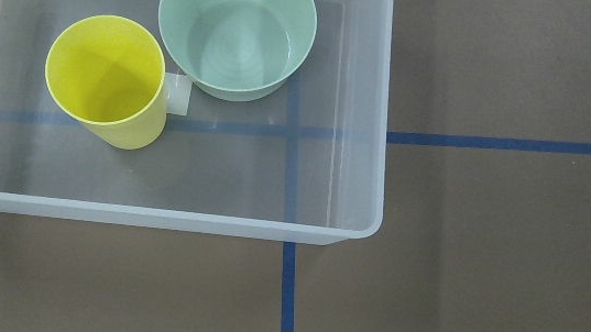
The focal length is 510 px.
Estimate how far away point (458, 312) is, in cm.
40.4
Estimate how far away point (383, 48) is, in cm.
33.3
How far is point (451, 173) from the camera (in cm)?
42.2
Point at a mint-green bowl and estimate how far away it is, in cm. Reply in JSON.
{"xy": [238, 25], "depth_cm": 42.8}
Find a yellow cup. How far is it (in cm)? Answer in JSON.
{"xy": [106, 65], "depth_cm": 38.2}
